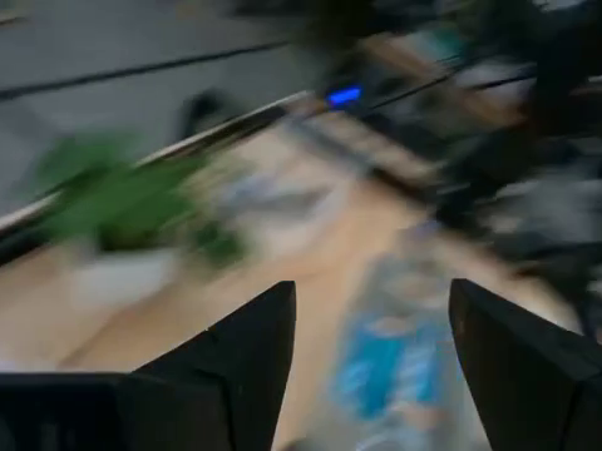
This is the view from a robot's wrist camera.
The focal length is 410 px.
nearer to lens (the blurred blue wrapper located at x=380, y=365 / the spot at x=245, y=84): the blurred blue wrapper located at x=380, y=365
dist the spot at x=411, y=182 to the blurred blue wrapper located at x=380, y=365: 40.8 cm
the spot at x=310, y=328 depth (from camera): 40.1 cm
